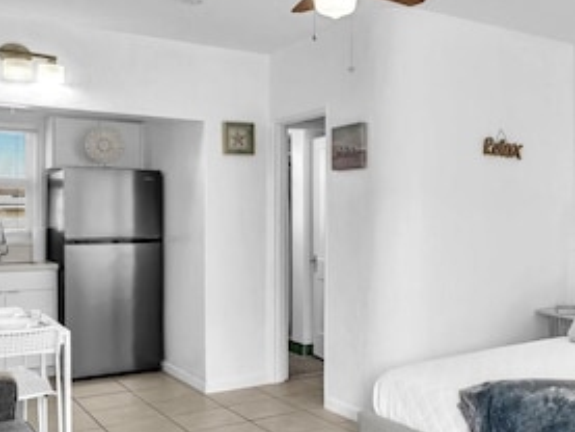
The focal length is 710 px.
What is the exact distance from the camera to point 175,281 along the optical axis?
19.9 ft

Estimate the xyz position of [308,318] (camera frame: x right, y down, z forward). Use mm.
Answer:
(225, 1008, 6931)

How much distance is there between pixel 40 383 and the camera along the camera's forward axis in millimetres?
3783

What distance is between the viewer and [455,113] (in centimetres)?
447

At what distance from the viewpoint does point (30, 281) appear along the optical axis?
6.01 meters

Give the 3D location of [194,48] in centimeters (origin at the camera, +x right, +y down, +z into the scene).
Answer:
(-65, -122, 535)

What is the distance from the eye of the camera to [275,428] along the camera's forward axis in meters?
4.52

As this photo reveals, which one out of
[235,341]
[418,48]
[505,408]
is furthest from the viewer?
[235,341]

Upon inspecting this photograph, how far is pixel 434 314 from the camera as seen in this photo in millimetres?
4407

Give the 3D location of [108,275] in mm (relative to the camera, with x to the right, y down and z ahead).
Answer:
(-1434, 493, 6096)

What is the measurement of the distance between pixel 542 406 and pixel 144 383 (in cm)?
395

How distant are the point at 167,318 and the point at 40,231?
56.7 inches

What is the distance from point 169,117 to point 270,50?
923 mm

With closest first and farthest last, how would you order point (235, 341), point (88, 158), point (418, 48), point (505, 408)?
1. point (505, 408)
2. point (418, 48)
3. point (235, 341)
4. point (88, 158)

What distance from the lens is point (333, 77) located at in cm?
483

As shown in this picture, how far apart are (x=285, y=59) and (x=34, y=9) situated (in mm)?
1716

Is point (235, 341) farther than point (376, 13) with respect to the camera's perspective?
Yes

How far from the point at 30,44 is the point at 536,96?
132 inches

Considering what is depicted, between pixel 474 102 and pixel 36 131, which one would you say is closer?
pixel 474 102

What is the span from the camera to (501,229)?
183 inches

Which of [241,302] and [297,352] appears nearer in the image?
[241,302]

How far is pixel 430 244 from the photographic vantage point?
4.38 meters

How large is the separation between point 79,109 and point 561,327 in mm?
3549
